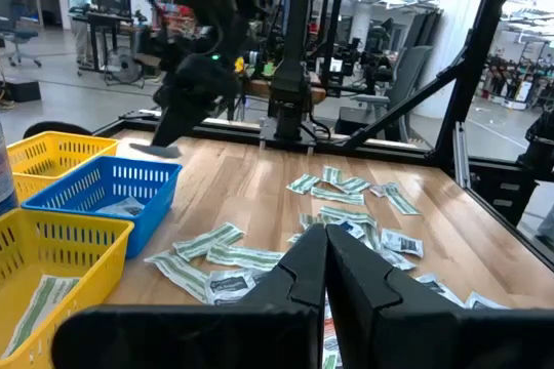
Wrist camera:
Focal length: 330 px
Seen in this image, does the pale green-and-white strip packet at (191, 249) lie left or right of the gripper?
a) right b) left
b)
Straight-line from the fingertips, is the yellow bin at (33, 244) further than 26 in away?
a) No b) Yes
a)
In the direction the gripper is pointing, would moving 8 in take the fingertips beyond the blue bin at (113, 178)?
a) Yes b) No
b)
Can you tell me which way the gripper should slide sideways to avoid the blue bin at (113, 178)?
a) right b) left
a)
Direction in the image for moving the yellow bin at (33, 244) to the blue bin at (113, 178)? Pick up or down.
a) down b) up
b)
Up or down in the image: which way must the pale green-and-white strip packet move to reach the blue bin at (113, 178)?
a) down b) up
b)
